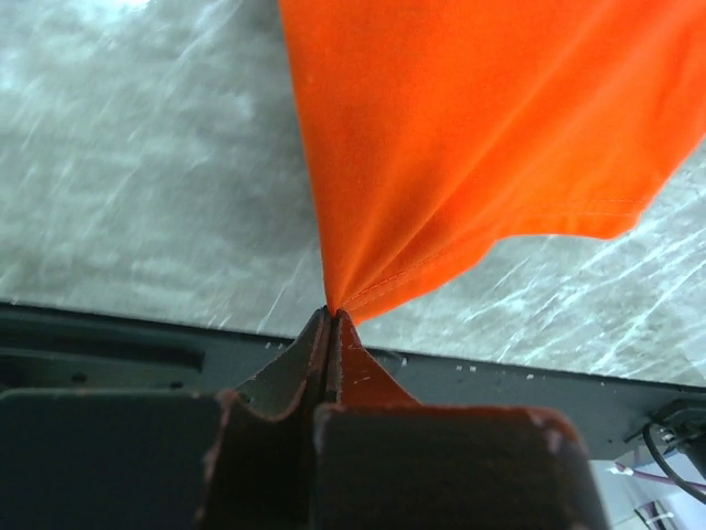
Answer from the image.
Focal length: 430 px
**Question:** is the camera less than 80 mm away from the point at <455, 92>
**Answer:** no

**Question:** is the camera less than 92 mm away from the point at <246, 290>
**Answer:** no

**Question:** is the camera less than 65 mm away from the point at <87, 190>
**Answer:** no

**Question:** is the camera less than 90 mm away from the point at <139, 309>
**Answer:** no

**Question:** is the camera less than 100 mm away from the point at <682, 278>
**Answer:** no

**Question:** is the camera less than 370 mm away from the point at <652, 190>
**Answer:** yes

